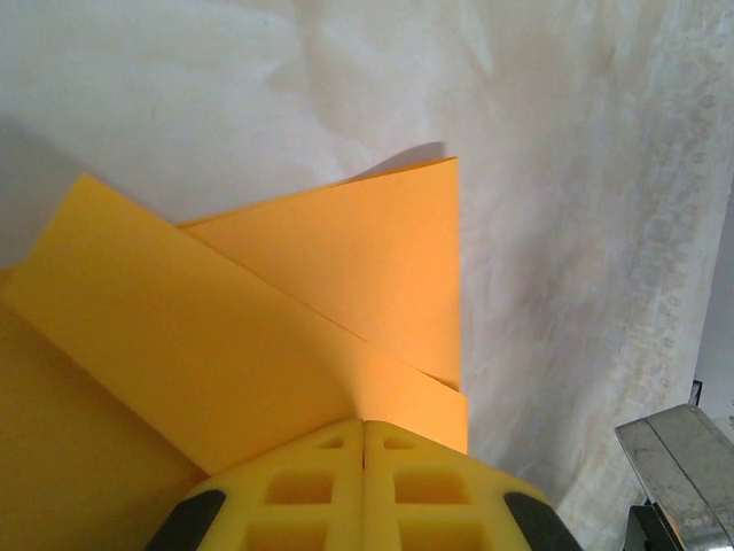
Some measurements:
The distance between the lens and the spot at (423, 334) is 106 millimeters.
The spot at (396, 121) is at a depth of 87 millimeters.
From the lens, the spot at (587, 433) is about 230 millimeters away.
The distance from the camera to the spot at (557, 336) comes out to 172 millimeters.
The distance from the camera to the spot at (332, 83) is 74 millimeters.
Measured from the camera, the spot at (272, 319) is 73 millimeters away.
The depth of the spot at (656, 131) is 218 millimeters.
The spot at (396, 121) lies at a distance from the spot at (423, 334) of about 48 millimeters.
